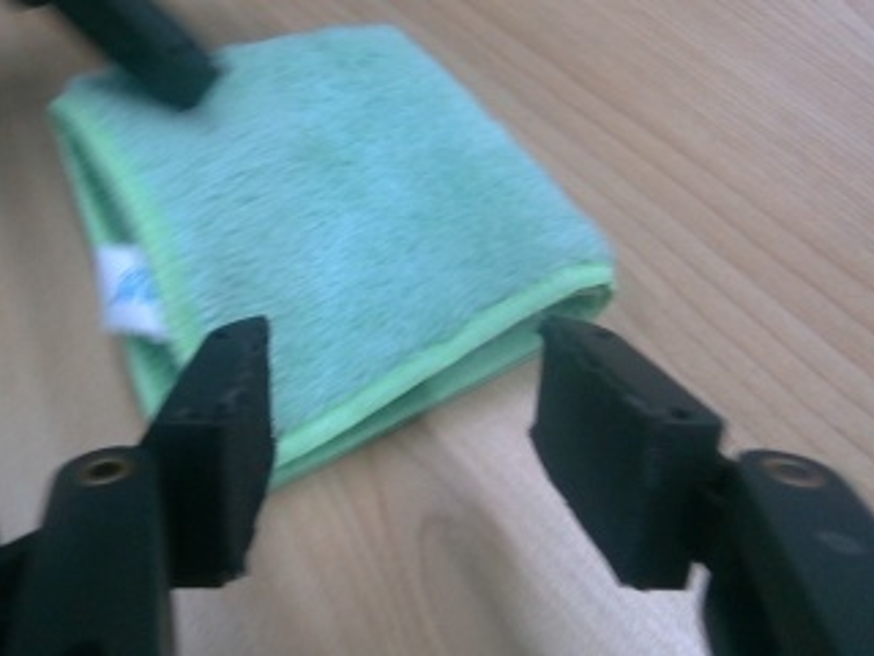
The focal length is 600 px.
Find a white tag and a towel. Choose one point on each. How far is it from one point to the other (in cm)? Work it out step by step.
White tag: at (132, 304), depth: about 15.9 cm
Towel: at (329, 203), depth: about 16.4 cm
Difference across the image: about 6.0 cm
Depth difference = 16.4 - 15.9 = 0.5 cm
Straight-line distance = sqrt(difference across the image^2 + depth difference^2) = sqrt(6.0^2 + 0.5^2) = 6.0 cm
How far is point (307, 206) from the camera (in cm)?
16.4
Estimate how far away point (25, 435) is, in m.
0.17
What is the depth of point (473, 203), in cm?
16.0
